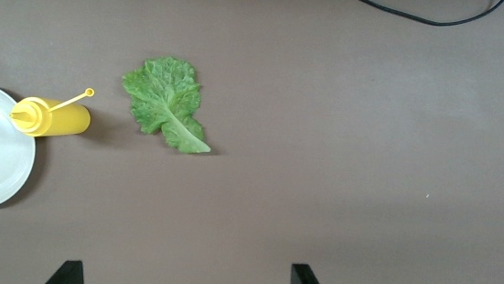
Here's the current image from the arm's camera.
[request] Viewing the camera frame correctly, on which side of the gripper is the leaf, right or left?
[reply] left
[request] Putting the yellow squeeze bottle at [39, 117] and the leaf in a lunchbox without changing their sideways order in the image, on which side does the leaf end up: left or right?
[reply] right
[request] Suppose the yellow squeeze bottle at [39, 117] were carried across to the other side of the gripper. Would the gripper then be to the left of it, as the camera sees it?
[reply] yes
